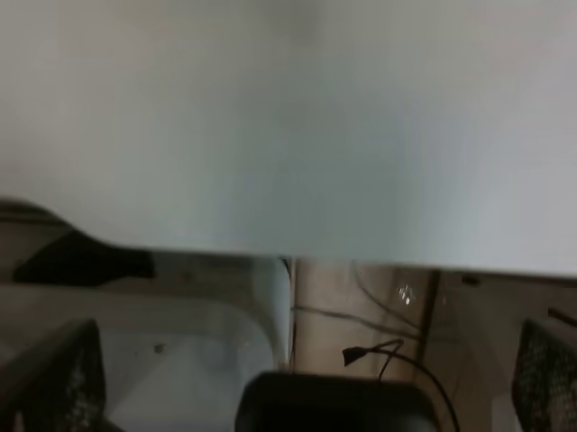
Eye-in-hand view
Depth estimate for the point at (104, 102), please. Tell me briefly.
It's about 286mm away.
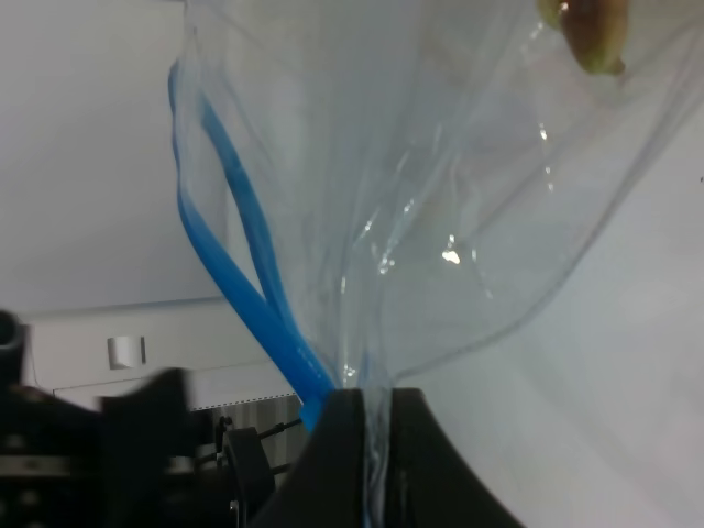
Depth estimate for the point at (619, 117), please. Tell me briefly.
It's about 205mm away.
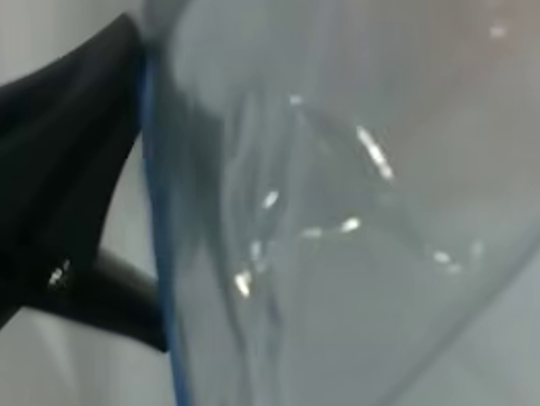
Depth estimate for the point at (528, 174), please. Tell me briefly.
It's about 272mm away.
